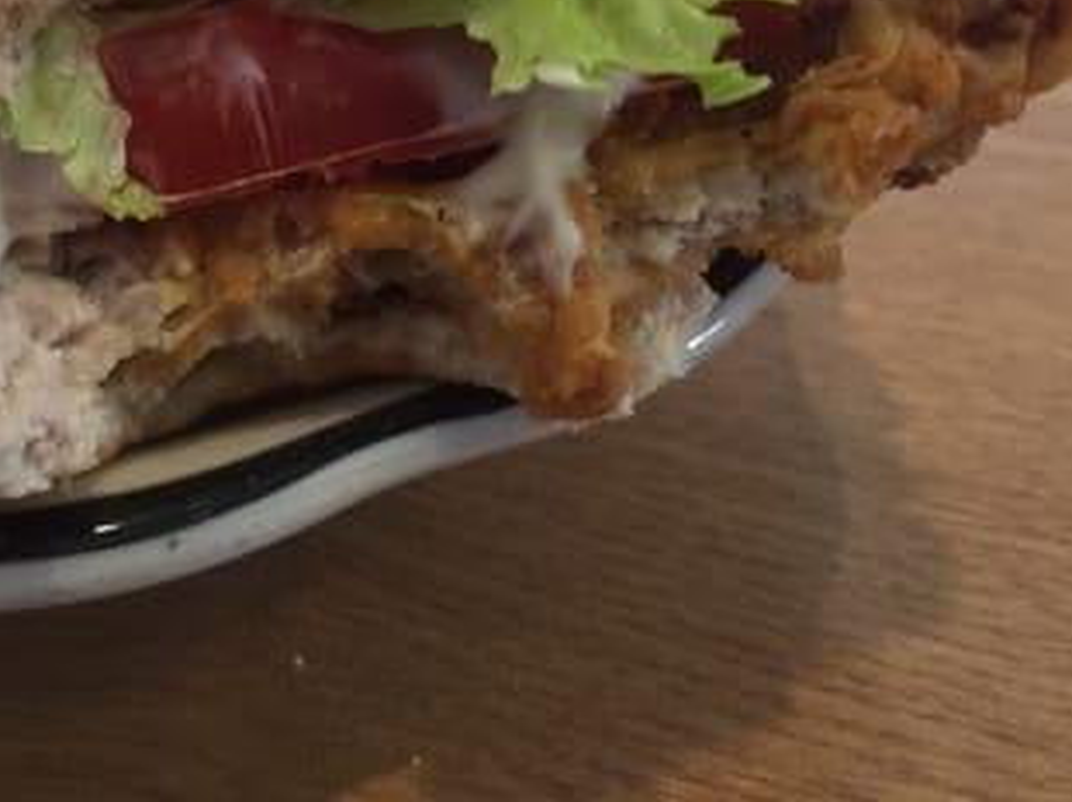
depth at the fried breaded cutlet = 11.0 inches
